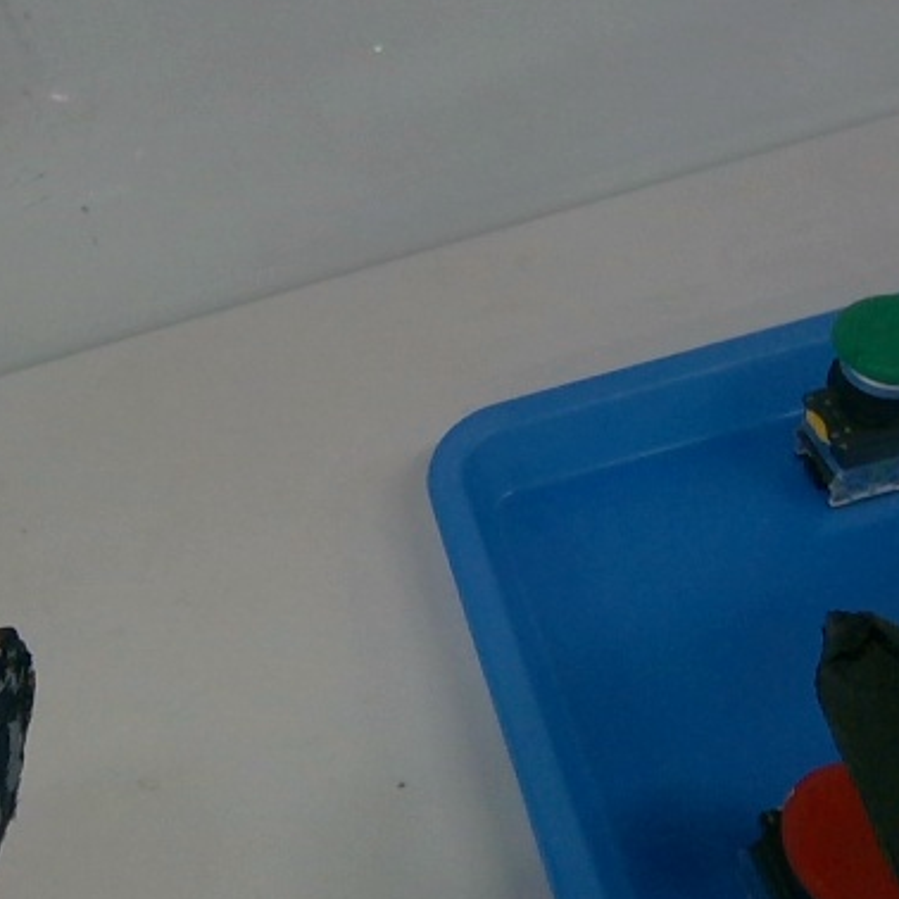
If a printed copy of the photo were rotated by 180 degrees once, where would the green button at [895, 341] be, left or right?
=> left
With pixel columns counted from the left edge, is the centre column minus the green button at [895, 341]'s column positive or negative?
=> negative
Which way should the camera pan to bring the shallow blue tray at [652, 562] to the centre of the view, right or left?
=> right
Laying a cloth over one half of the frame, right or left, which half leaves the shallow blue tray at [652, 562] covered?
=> right
